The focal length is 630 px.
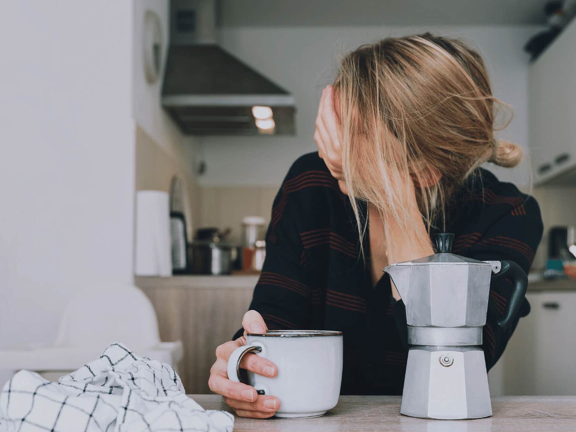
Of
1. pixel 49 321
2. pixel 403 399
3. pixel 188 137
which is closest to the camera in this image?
pixel 403 399

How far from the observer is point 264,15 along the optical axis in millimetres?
3217

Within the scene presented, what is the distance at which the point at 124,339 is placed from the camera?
150cm

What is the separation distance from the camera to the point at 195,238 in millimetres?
2901

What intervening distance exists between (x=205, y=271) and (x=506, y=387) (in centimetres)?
148

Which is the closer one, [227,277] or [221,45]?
[227,277]

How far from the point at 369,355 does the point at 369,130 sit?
350 millimetres

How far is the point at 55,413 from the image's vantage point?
45 cm

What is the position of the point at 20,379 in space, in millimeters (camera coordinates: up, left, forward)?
(-120, 197, 456)

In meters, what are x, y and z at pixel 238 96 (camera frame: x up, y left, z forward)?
(0.47, 0.19, 2.43)

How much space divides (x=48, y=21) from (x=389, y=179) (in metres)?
1.51

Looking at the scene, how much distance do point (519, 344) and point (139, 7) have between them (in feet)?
6.80

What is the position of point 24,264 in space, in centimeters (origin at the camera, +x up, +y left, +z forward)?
(-14, 78, 183)

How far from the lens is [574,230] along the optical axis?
3.15 m

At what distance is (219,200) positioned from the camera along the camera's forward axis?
11.1ft

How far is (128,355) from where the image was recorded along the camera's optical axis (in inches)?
22.9

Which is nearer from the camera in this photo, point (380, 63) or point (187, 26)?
point (380, 63)

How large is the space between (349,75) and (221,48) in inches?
83.7

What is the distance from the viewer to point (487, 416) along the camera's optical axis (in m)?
0.57

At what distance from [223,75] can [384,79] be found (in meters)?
1.86

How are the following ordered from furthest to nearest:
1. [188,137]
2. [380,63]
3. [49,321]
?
[188,137]
[49,321]
[380,63]

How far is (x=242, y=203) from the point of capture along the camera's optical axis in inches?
132
